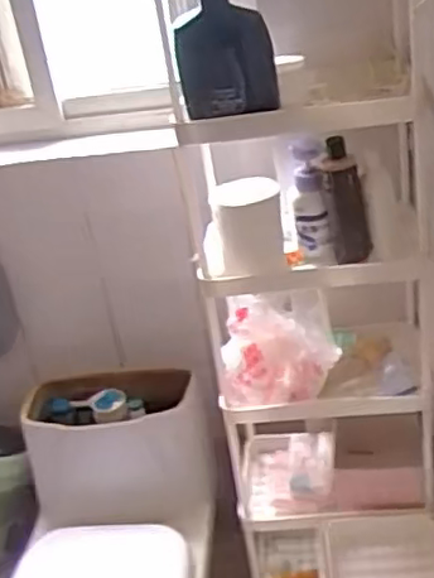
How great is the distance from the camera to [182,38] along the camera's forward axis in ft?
3.009

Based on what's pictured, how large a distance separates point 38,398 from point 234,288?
651 millimetres

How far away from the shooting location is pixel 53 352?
5.711 ft

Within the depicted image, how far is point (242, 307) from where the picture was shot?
1.169 m

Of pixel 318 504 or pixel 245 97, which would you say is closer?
pixel 245 97

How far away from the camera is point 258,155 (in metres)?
1.087

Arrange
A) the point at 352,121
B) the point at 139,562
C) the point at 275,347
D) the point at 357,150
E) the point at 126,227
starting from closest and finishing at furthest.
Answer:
the point at 352,121 → the point at 357,150 → the point at 275,347 → the point at 139,562 → the point at 126,227

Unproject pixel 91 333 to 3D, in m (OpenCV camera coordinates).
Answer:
(-0.281, 0.099, 1.715)

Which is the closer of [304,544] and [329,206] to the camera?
[329,206]

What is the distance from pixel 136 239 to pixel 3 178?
0.293 m

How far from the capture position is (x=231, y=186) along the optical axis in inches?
42.94

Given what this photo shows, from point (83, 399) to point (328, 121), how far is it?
863 millimetres

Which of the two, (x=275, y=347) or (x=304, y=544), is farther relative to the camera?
(x=304, y=544)

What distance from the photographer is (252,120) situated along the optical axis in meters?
0.911

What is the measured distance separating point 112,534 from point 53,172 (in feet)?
2.292

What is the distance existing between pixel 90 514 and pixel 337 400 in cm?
68.0

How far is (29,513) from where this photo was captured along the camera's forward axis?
5.314ft

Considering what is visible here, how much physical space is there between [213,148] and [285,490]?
23.26 inches

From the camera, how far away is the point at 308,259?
111.9 cm

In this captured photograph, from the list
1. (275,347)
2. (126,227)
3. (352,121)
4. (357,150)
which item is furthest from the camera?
(126,227)

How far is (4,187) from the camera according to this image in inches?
60.25

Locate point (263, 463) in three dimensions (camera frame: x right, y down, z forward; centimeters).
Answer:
(8.6, 31.9, 139.7)

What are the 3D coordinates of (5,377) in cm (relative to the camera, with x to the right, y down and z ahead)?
(-48.2, 20.1, 176.9)
